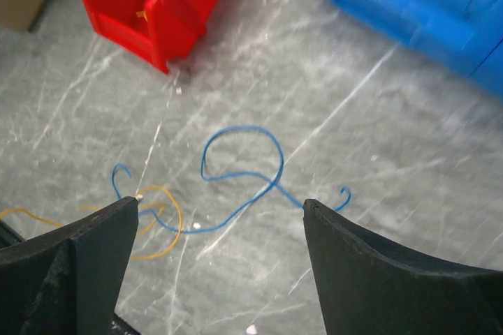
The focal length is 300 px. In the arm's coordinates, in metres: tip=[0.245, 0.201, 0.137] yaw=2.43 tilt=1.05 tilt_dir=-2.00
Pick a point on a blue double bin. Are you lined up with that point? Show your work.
Blue double bin: pixel (465, 31)
Going straight down, the gripper lands at: (290, 202)
Gap right in the image ~ 0.121 m
Gap up in the image ~ 0.097 m
Image right, in the arm's axes = (cos(yaw), sin(yaw)) = (cos(2.43), sin(2.43)) = (-0.757, 0.653)
Image up, in the arm's axes = (-sin(yaw), cos(yaw)) = (-0.653, -0.757)
Move = gap right * image right + gap up * image up = 0.121 * (-0.757, 0.653) + 0.097 * (-0.653, -0.757) = (-0.155, 0.006) m
Target = tip + move = (0.245, 0.201) + (-0.155, 0.006) = (0.090, 0.207) m
Distance to move = sqrt((-0.155)**2 + 0.006**2) = 0.155 m
Lined up (within 0.02 m)? 0.155 >= 0.02, so no
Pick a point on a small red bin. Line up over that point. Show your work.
Small red bin: pixel (158, 36)
Going straight down, the gripper lands at: (290, 202)
Gap right in the image ~ -0.097 m
Gap up in the image ~ 0.146 m
Image right, in the arm's axes = (cos(yaw), sin(yaw)) = (cos(2.43), sin(2.43)) = (-0.757, 0.653)
Image up, in the arm's axes = (-sin(yaw), cos(yaw)) = (-0.653, -0.757)
Move = gap right * image right + gap up * image up = -0.097 * (-0.757, 0.653) + 0.146 * (-0.653, -0.757) = (-0.022, -0.174) m
Target = tip + move = (0.245, 0.201) + (-0.022, -0.174) = (0.223, 0.027) m
Distance to move = sqrt((-0.022)**2 + (-0.174)**2) = 0.175 m
Already lined up (within 0.02 m)? 0.175 >= 0.02, so no
